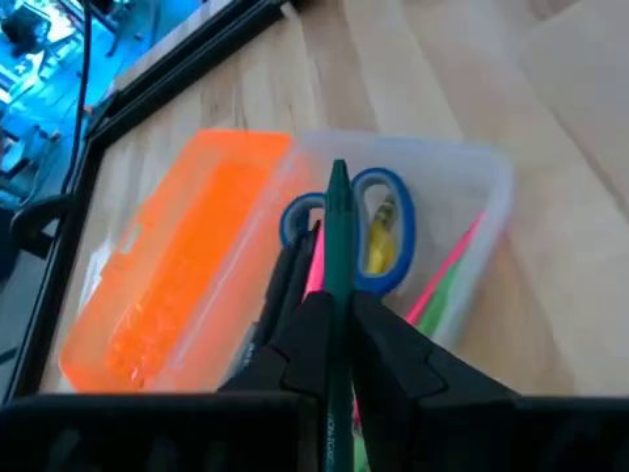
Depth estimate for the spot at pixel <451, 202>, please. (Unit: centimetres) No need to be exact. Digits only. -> 22
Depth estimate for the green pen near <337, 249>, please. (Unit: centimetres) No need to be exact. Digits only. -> 11
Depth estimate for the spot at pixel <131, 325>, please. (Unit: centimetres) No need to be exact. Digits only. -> 33
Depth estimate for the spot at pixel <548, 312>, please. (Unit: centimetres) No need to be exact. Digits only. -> 18
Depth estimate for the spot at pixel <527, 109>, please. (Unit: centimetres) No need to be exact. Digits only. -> 23
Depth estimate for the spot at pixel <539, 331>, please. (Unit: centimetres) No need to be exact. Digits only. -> 18
